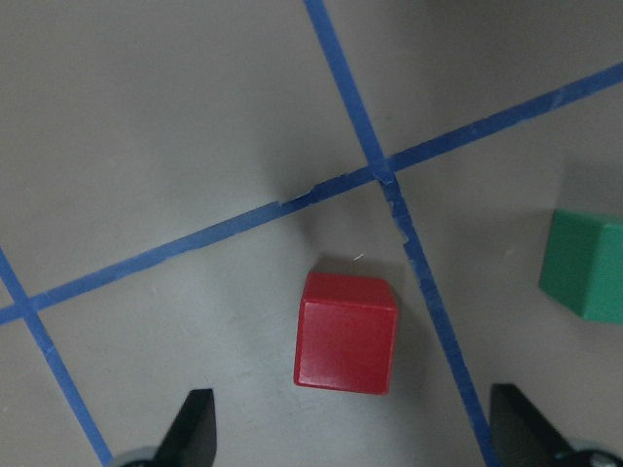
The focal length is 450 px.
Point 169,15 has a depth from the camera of 9.7 in.
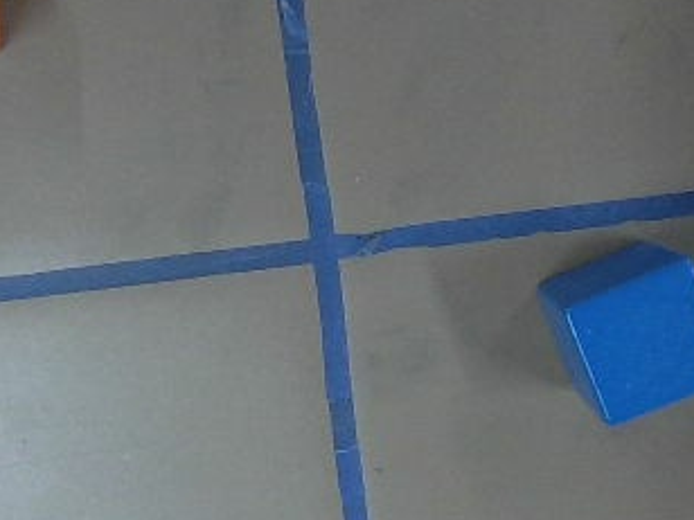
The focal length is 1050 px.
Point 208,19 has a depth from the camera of 16.0 in.
